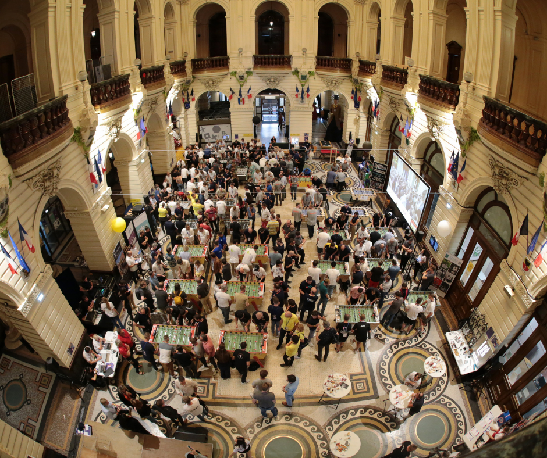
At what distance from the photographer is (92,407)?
8703mm

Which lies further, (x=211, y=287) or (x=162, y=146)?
(x=162, y=146)

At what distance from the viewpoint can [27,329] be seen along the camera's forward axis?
322 inches

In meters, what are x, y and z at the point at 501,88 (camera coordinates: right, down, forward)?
(5.70, -3.52, 9.25)

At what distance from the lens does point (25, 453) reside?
7.25 m

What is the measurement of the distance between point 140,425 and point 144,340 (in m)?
3.14

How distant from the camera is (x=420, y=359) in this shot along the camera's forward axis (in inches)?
379

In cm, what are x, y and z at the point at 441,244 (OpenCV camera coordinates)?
(534, 51, 1170)

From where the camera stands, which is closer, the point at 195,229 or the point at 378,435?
the point at 378,435

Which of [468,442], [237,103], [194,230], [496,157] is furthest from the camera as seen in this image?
[237,103]

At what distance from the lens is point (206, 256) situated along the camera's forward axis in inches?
492

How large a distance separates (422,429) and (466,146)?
726 cm

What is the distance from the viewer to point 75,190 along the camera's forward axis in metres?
10.0

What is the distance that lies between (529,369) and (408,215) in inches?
280

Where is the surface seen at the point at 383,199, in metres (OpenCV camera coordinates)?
(5.27, -1.44, 17.73)

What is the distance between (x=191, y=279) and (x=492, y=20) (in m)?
10.4

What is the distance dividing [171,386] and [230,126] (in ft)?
54.5

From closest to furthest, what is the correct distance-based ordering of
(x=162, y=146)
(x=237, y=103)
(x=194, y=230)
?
(x=194, y=230)
(x=162, y=146)
(x=237, y=103)

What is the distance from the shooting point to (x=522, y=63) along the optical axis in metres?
11.3

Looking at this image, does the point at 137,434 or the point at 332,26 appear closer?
the point at 137,434

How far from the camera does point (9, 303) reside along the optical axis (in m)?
7.55

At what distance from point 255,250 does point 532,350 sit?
304 inches

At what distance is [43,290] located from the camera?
843 centimetres
